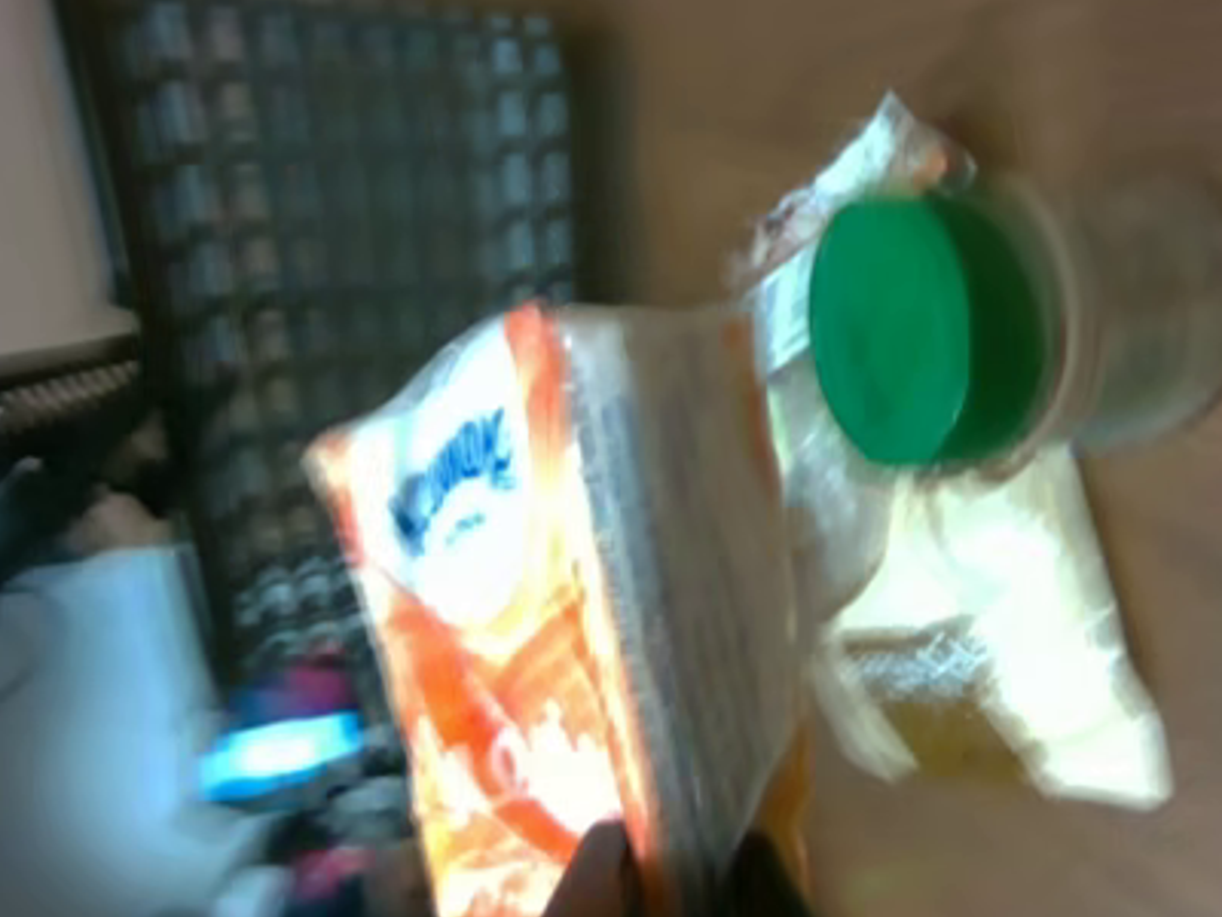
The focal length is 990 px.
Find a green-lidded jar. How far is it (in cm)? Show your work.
Position in the image: (1028, 322)
Opposite edges: (1027, 193), (1032, 447)
Span in the image = √((1032 - 1027)² + (447 - 193)²) = 254 px
True span ≈ 5.5 cm
Depth = focal length · true span / span in the image = 990 · 5.5 / 254 = 21.4 cm
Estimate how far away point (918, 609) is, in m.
0.32
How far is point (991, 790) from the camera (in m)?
0.35
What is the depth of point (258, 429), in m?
0.53
